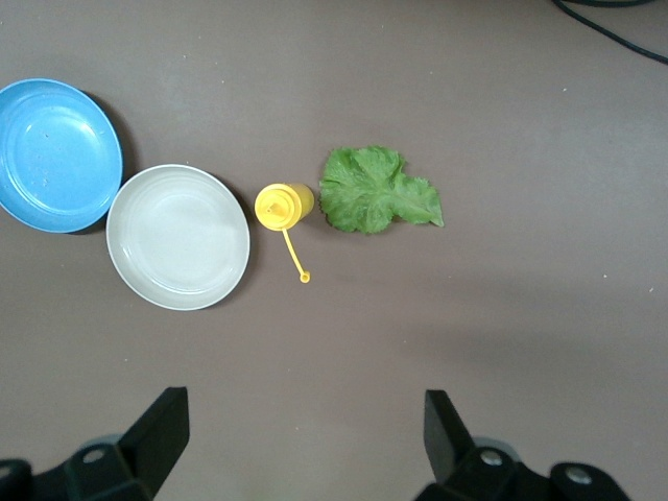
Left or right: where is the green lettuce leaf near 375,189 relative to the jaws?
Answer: right
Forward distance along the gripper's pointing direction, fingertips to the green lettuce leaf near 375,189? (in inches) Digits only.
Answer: 14.5
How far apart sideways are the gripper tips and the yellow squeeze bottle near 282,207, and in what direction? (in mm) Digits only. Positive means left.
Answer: 39
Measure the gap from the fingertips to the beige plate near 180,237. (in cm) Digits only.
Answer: 44.9
